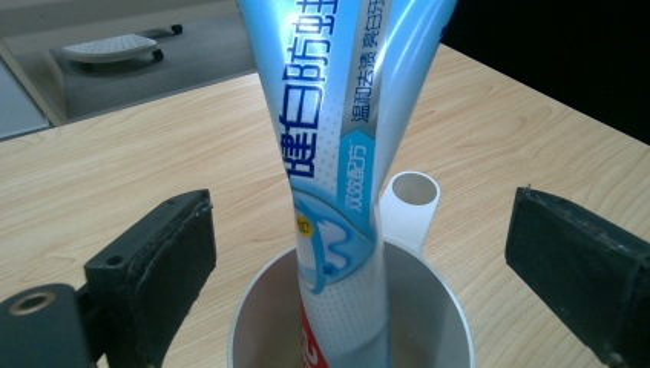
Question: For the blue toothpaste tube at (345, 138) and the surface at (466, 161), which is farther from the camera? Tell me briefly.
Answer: The more distant is the surface at (466, 161).

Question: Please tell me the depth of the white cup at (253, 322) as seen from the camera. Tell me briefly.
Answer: 4.6 inches.

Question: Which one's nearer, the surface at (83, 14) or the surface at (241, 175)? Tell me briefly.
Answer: The surface at (241, 175) is nearer the lens.

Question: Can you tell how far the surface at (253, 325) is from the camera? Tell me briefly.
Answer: Roughly 4.6 inches from the viewpoint.

